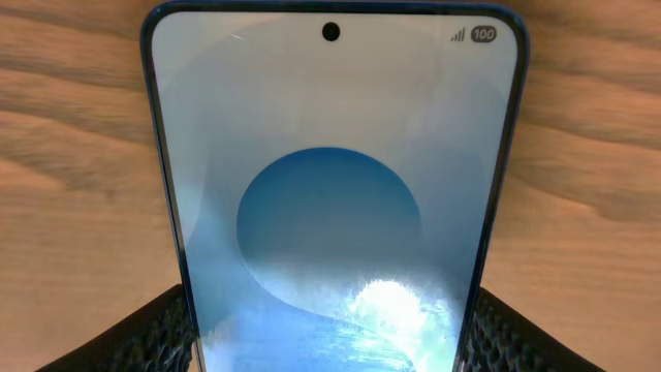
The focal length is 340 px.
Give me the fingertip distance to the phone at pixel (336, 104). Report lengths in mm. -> I'd put it at 56mm.
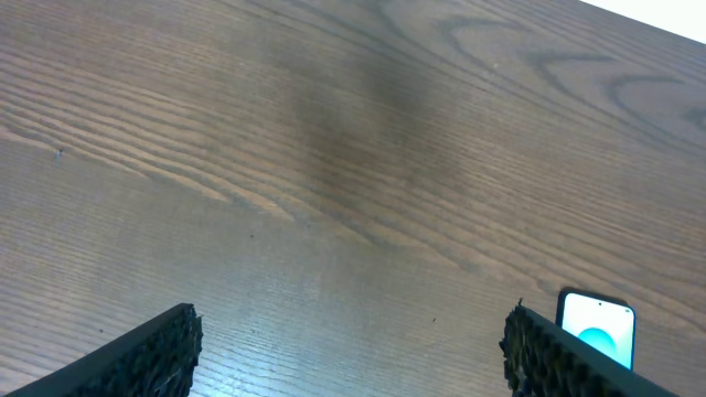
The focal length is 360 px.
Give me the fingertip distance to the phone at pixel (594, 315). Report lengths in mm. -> I'd put it at 345mm.
